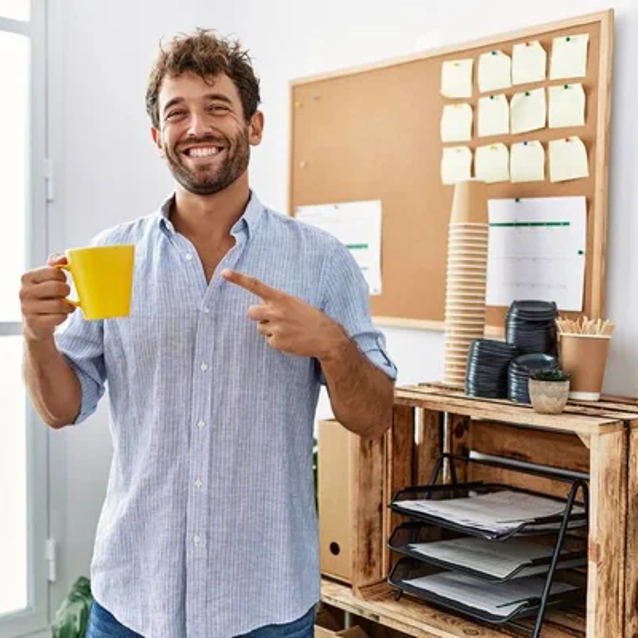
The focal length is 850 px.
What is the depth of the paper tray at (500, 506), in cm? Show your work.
Opposite edges: (390, 504), (586, 517)
Actual size ≈ 38.2 cm
Apparent size = √((586 - 390)² + (517 - 504)²) = 196 px
Distance = focal length · actual size / apparent size = 850 · 38.2 / 196 = 165.7 cm
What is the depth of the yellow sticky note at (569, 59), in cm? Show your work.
Opposite edges: (569, 35), (569, 79)
Actual size ≈ 9.0 cm
Apparent size = 79 - 35 = 44 px
Distance = focal length · actual size / apparent size = 850 · 9.0 / 44 = 173.9 cm
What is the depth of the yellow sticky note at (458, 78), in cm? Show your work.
Opposite edges: (456, 59), (456, 98)
Actual size ≈ 9.0 cm
Apparent size = 98 - 59 = 39 px
Distance = focal length · actual size / apparent size = 850 · 9.0 / 39 = 196.2 cm
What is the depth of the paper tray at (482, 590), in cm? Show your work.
Opposite edges: (392, 569), (579, 590)
Actual size ≈ 35.7 cm
Apparent size = √((579 - 392)² + (590 - 569)²) = 188 px
Distance = focal length · actual size / apparent size = 850 · 35.7 / 188 = 161.4 cm
